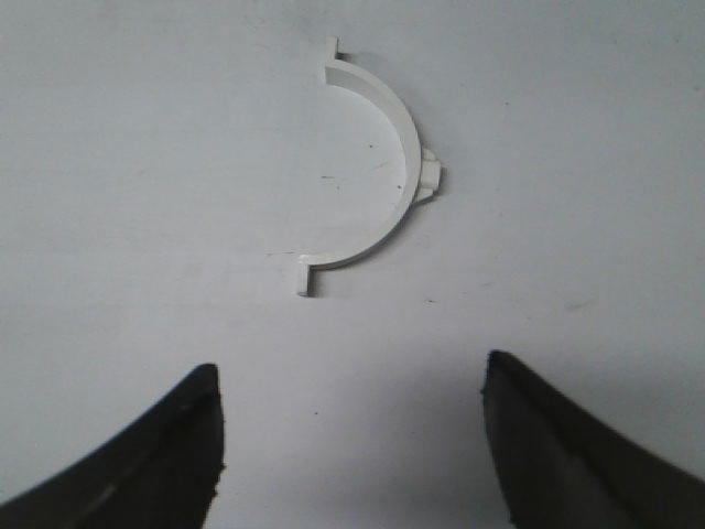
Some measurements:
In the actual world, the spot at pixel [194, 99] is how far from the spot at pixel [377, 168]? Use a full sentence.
From the spot at pixel [194, 99] to the spot at pixel [377, 168] it is 4.7 inches.
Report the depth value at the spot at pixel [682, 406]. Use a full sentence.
From the viewpoint of this photo, the spot at pixel [682, 406] is 11.9 inches away.
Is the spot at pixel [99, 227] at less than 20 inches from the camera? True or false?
True
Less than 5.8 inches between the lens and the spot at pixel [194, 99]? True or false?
False
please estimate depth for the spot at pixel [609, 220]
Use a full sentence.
By my estimate, the spot at pixel [609, 220] is 12.6 inches from the camera.
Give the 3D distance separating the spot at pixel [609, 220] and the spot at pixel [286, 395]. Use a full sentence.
The estimated distance from the spot at pixel [286, 395] to the spot at pixel [609, 220] is 8.3 inches.
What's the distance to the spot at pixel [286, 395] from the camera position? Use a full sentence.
From the viewpoint of this photo, the spot at pixel [286, 395] is 11.8 inches away.
